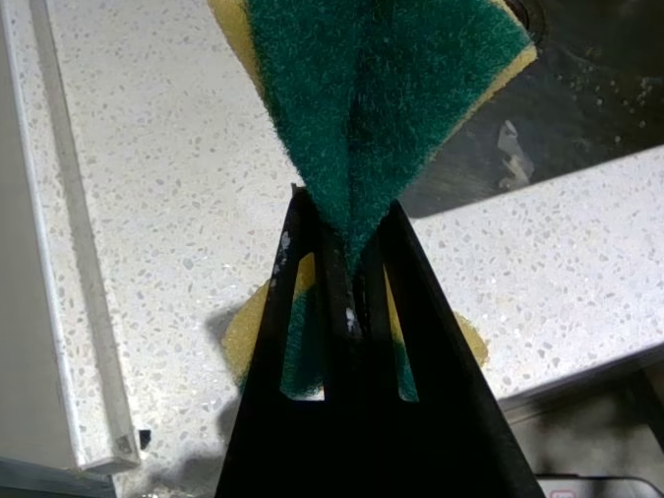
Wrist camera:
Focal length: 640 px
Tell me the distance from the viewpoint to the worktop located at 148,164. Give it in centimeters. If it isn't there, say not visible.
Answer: Approximately 32 cm.
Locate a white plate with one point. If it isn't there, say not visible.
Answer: not visible
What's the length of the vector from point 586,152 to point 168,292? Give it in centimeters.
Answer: Approximately 45 cm.
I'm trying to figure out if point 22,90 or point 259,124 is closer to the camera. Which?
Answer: Point 22,90.
